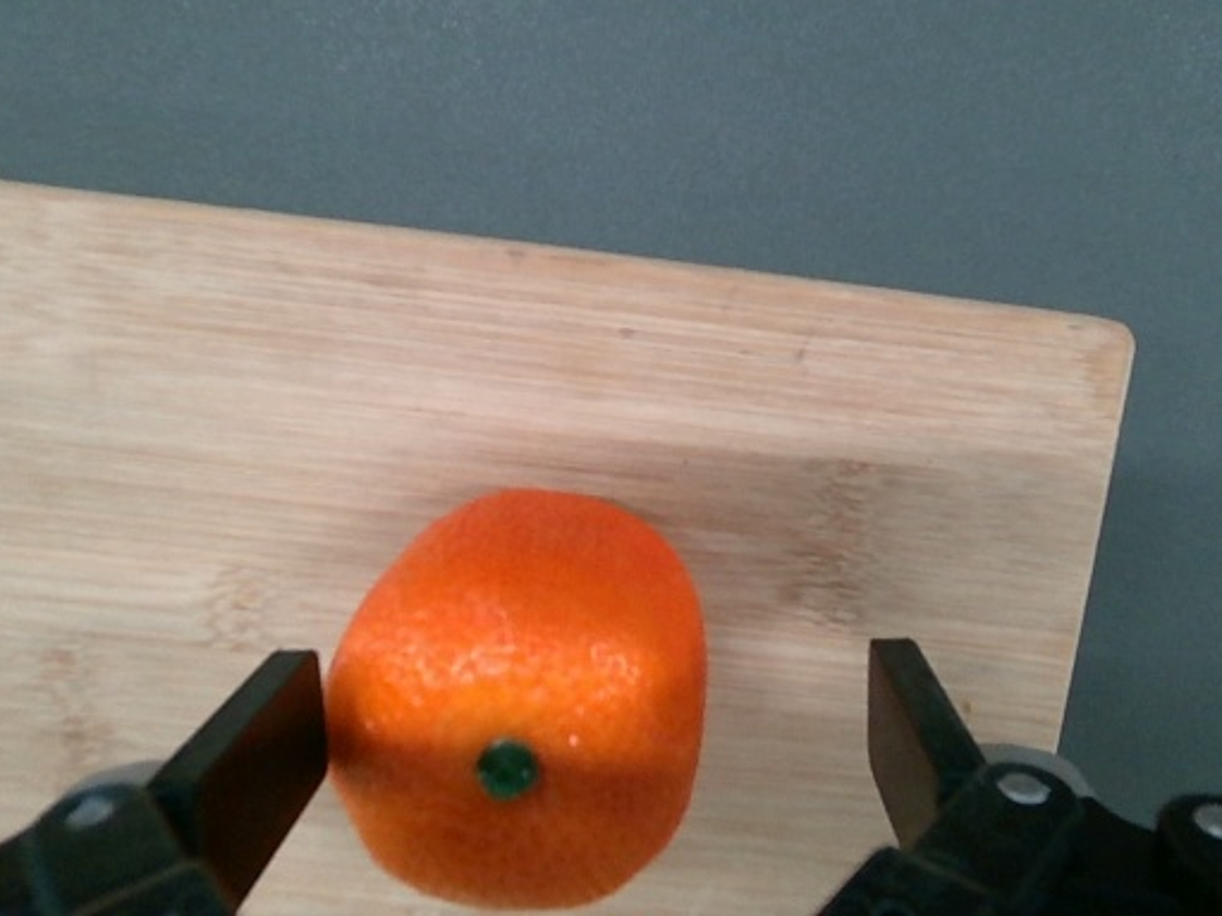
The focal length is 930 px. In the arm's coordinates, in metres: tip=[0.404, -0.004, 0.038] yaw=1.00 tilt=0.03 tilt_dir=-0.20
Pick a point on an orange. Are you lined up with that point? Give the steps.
Orange: pixel (522, 689)
Spot straight below the gripper: (601, 702)
Offset right in the picture ≈ -0.010 m
Offset up in the picture ≈ 0.016 m
Picture right, in the arm's axes = (cos(yaw), sin(yaw)) = (cos(1.00), sin(1.00)) = (0.540, 0.841)
Picture up, in the arm's axes = (-sin(yaw), cos(yaw)) = (-0.841, 0.540)
Move = offset right × picture right + offset up × picture up = -0.010 × (0.540, 0.841) + 0.016 × (-0.841, 0.540) = (-0.019, 0.000) m
Goal = tip + move = (0.404, -0.004) + (-0.019, 0.000) = (0.385, -0.004) m
Distance to move = √((-0.019)² + 0.000²) = 0.019 m
Lined up (within 0.02 m)? 0.019 < 0.02, so yes
